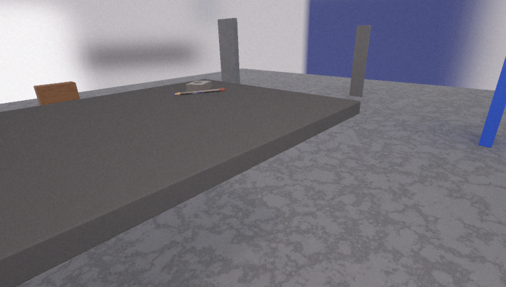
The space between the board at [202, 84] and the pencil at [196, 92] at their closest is 0.6 inches.
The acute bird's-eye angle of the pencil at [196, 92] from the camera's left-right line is 20°.
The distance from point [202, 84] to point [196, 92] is 1.7 inches.
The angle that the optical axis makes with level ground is 22°.
